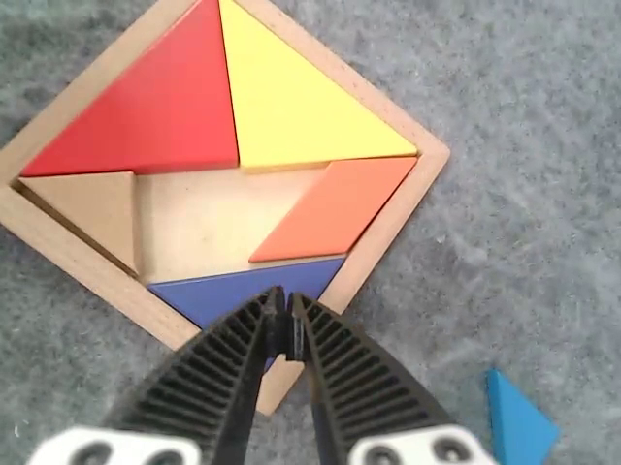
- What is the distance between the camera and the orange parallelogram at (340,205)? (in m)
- Around 0.161 m.
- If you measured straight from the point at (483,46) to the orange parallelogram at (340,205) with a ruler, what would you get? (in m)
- Around 0.108 m.
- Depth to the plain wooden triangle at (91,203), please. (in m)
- Around 0.143 m.
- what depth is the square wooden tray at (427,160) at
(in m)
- Around 0.173 m.
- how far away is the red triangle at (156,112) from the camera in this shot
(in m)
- Around 0.152 m.
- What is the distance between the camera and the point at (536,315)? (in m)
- Around 0.183 m.
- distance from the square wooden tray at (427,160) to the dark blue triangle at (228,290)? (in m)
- Around 0.091 m.
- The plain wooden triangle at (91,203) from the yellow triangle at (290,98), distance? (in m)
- Around 0.078 m.
